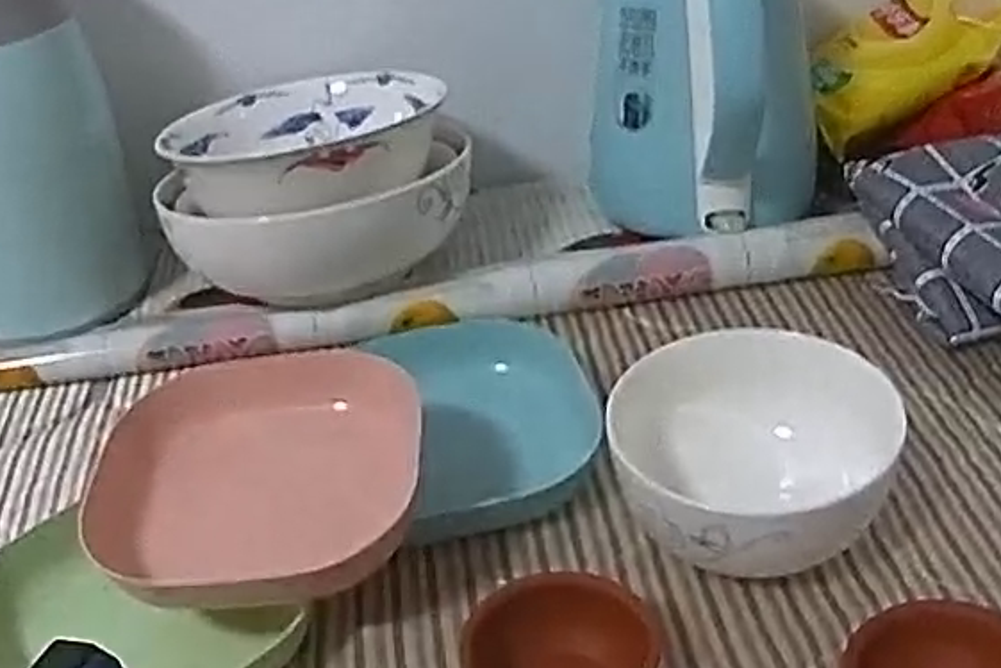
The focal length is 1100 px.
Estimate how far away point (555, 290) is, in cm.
60.9
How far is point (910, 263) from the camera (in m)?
0.599
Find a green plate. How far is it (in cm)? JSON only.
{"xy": [40, 592], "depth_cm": 43.1}
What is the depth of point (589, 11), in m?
0.738
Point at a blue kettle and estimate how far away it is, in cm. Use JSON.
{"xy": [703, 124], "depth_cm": 62.6}
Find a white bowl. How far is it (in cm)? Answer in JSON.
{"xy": [753, 447], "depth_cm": 48.7}
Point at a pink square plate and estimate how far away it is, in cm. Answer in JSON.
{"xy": [268, 479], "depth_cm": 45.4}
